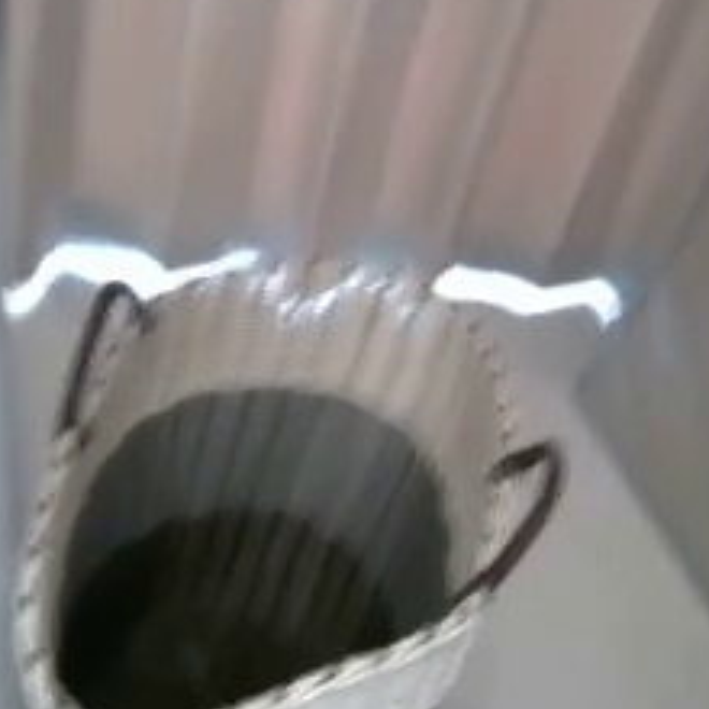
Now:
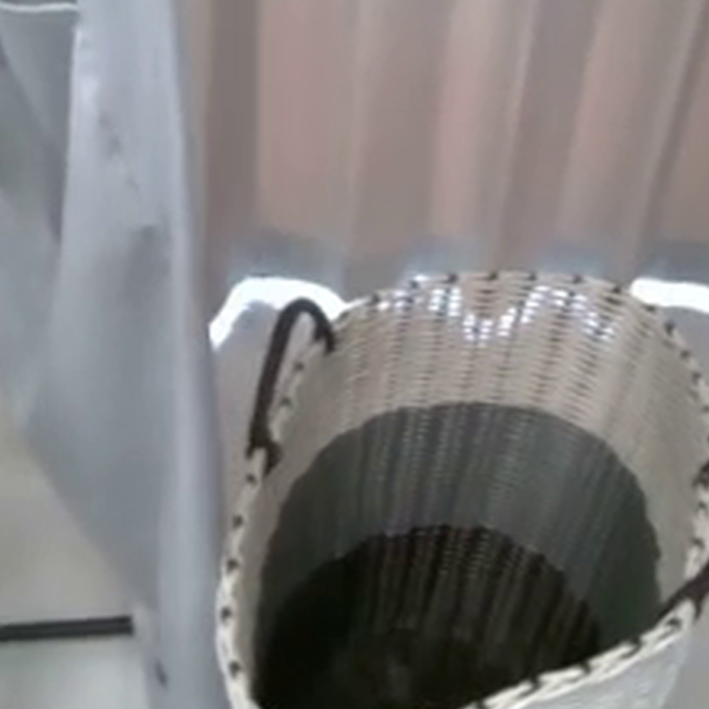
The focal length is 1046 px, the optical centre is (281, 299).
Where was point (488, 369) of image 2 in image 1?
[299, 356]
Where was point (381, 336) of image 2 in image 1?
[196, 320]
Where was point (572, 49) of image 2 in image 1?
[397, 43]
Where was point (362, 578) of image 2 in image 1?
[162, 561]
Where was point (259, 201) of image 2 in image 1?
[79, 175]
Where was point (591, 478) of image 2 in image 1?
[392, 468]
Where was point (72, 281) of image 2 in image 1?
out of view
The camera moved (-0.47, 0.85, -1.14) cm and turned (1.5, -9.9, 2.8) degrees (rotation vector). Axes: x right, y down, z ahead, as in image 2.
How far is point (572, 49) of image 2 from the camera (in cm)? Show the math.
In image 1: (397, 43)
Lens distortion: small
Corrected for the turn = (397, 43) rotated by (-1.5, 9.9, -2.8) degrees = (571, 54)
Disparity in y = 54 - 49 = 5 px, too small to triangulate
Depth ≈ 142.4 cm
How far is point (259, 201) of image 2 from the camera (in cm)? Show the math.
In image 1: (79, 175)
Lens distortion: small
Corrected for the turn = (79, 175) rotated by (-1.5, 9.9, -2.8) degrees = (257, 210)
Disparity in y = 210 - 201 = 9 px, too small to triangulate
Depth ≈ 153.3 cm
